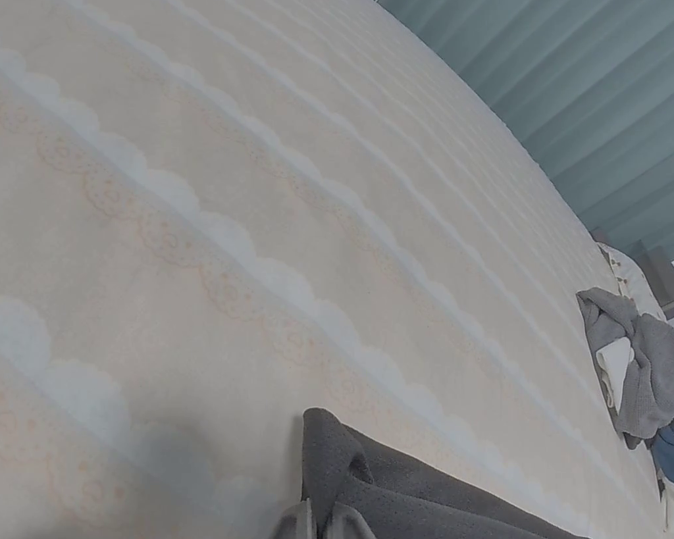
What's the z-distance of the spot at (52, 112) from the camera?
11.2 cm

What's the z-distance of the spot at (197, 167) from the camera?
14.2 cm

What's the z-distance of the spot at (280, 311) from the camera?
12.7 cm

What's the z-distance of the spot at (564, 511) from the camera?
17.9 cm

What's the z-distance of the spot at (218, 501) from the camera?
7.8 cm

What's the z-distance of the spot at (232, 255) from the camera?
12.8 cm

